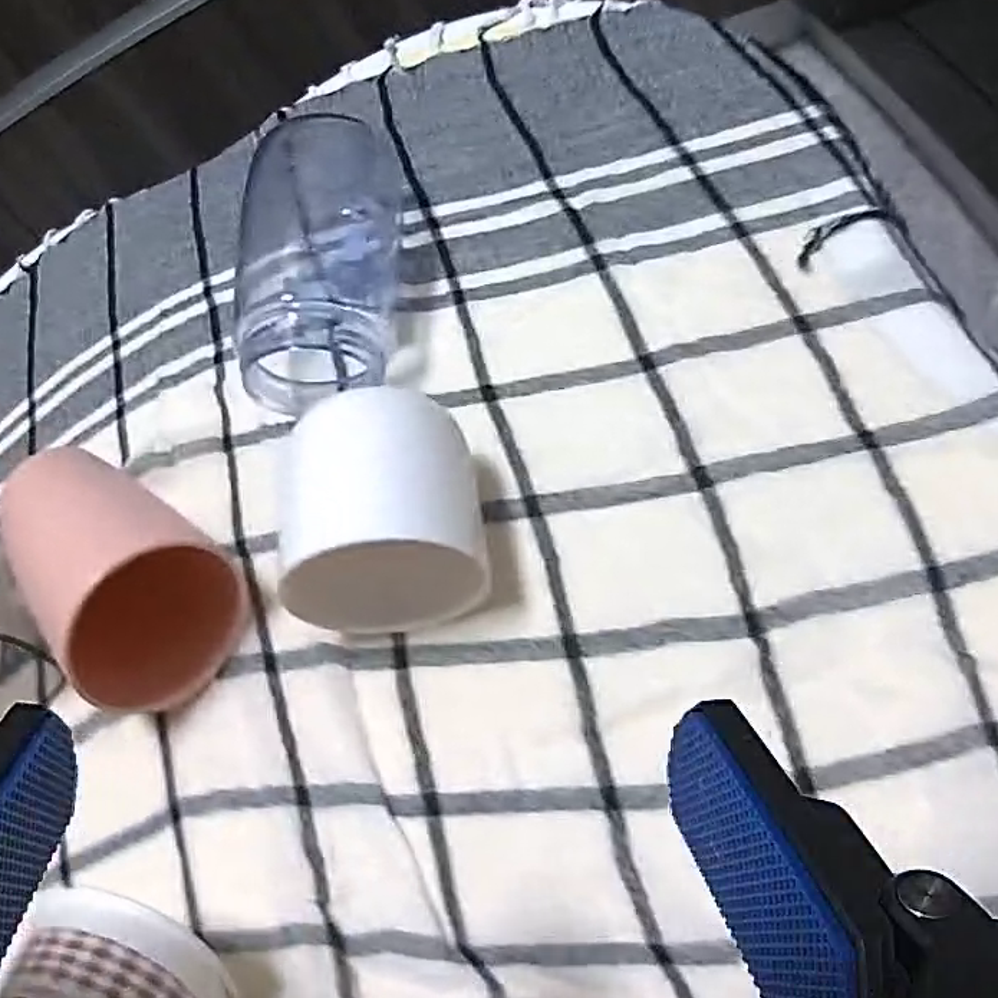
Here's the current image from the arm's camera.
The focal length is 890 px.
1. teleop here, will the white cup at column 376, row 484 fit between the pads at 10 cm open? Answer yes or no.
yes
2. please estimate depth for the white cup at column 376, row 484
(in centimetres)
26.3
